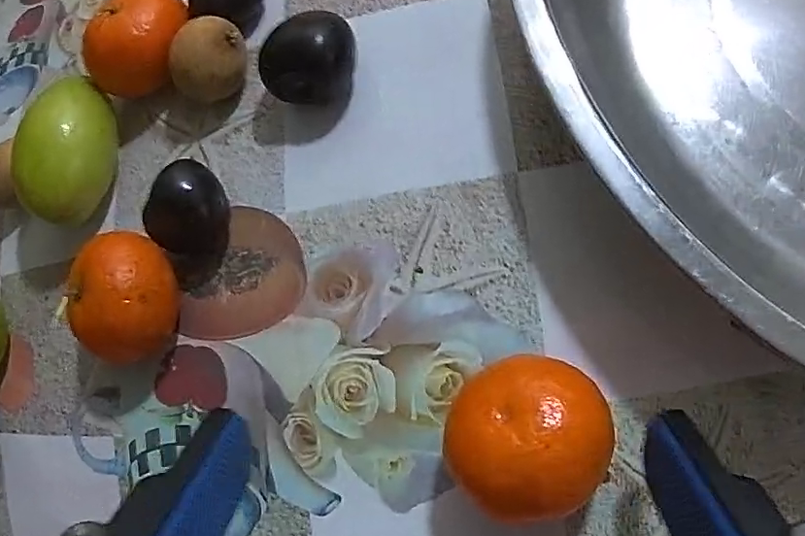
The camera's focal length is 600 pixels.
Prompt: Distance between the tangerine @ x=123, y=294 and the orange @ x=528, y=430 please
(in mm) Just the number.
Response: 108

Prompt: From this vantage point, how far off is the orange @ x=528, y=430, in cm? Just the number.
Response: 11.2

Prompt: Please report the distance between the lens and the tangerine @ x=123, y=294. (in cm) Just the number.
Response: 14.1

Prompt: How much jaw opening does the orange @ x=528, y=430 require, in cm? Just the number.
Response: 3.5

